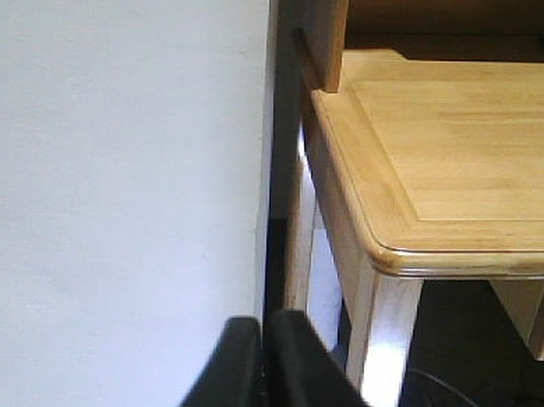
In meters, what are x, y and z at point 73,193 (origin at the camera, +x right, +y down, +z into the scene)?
(-0.224, -0.012, 0.777)

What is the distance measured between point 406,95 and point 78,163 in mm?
366

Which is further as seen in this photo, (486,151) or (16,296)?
(16,296)

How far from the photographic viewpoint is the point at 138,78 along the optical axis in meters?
0.71

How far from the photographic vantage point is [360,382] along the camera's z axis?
0.59m

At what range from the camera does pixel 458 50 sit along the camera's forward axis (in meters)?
0.89

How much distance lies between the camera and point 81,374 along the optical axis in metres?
0.91

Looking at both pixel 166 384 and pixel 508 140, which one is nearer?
pixel 508 140

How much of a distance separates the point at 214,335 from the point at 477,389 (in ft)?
2.34

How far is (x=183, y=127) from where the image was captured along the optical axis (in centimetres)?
74.8

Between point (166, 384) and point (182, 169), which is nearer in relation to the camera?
point (182, 169)

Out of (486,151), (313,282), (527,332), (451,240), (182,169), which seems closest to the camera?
(451,240)

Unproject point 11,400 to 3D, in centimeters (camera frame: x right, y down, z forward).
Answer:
(-34.4, 26.1, 92.1)

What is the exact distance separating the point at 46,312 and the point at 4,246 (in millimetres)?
106

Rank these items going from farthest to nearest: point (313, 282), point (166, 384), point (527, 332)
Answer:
point (313, 282) → point (166, 384) → point (527, 332)

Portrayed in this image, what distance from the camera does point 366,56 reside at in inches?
33.47

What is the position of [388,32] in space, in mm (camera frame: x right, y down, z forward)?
(158, -232, 936)

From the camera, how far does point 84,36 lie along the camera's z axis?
68.9cm

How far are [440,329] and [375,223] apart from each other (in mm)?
1078

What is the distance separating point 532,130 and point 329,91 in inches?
8.21

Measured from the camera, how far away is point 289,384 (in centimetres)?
9.4

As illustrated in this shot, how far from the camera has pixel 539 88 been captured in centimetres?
78.1

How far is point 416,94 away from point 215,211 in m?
0.26
